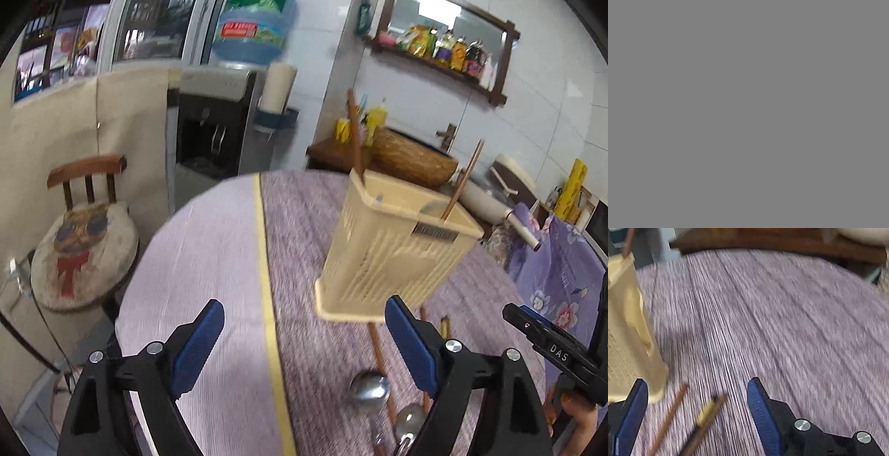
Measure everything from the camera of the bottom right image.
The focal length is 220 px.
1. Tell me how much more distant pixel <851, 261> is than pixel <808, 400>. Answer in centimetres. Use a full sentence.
The range offset of pixel <851, 261> beyond pixel <808, 400> is 39.2cm.
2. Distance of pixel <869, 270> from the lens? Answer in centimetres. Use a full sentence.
Pixel <869, 270> appears at a camera distance of 62.4cm.
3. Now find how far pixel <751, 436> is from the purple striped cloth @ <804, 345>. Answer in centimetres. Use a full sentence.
The real-world distance between the purple striped cloth @ <804, 345> and pixel <751, 436> is approximately 14.6cm.
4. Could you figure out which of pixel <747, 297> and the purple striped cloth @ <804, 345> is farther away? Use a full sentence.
Of pixel <747, 297> and the purple striped cloth @ <804, 345>, the more distant from the viewpoint is pixel <747, 297>.
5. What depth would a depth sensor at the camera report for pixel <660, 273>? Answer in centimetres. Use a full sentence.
The estimated depth of pixel <660, 273> from the camera is 50.5cm.
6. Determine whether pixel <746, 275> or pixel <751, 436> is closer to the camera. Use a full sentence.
Comparing how far pixel <746, 275> and pixel <751, 436> are from the camera, the nearer is pixel <751, 436>.
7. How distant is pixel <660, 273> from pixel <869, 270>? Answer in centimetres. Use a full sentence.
The straight-line distance between pixel <869, 270> and pixel <660, 273> is 64.3cm.
